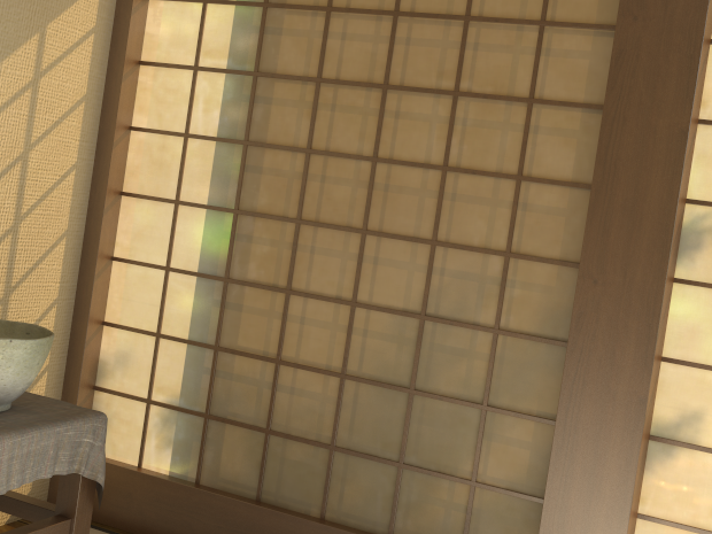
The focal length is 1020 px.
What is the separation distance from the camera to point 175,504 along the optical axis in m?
3.73

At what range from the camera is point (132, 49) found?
3.80m

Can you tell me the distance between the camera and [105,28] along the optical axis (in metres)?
3.75

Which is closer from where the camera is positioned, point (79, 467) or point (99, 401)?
point (79, 467)

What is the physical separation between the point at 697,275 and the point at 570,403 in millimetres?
566

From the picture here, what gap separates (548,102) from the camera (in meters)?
3.21

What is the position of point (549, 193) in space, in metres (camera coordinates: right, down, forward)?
(0.61, -0.23, 3.22)

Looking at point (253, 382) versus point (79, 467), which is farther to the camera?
point (253, 382)

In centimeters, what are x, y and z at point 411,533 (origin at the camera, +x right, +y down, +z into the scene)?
(19, 88, 341)

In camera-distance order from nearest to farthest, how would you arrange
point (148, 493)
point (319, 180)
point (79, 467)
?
point (79, 467)
point (319, 180)
point (148, 493)

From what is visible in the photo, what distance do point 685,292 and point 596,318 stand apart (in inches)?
12.6

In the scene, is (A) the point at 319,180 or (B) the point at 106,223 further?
(B) the point at 106,223

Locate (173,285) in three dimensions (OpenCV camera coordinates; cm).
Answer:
(-67, 7, 379)

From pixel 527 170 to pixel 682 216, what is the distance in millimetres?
499

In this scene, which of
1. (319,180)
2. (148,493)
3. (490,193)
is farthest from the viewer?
(148,493)

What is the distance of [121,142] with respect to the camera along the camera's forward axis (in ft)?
12.6

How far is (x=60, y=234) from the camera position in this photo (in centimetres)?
372

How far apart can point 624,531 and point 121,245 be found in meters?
2.08

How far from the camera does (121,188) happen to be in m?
3.88

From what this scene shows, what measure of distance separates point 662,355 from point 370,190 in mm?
1094

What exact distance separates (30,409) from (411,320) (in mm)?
1228

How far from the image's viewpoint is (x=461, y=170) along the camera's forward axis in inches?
131

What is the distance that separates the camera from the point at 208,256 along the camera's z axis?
373 centimetres
